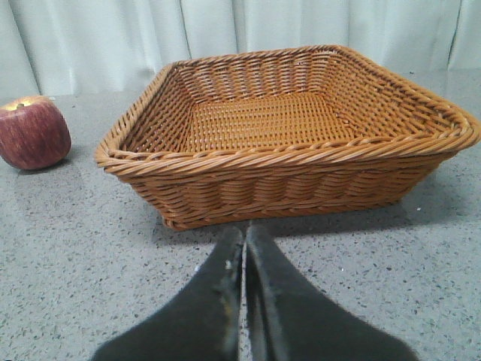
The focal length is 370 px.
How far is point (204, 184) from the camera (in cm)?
22.7
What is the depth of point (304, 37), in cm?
61.1
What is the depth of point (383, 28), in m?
0.595
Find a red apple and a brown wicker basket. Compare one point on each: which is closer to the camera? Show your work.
Red apple: at (32, 133), depth ≈ 34.9 cm
Brown wicker basket: at (285, 173), depth ≈ 22.2 cm
Comparison: 22.2 < 34.9
Closer to the camera: brown wicker basket
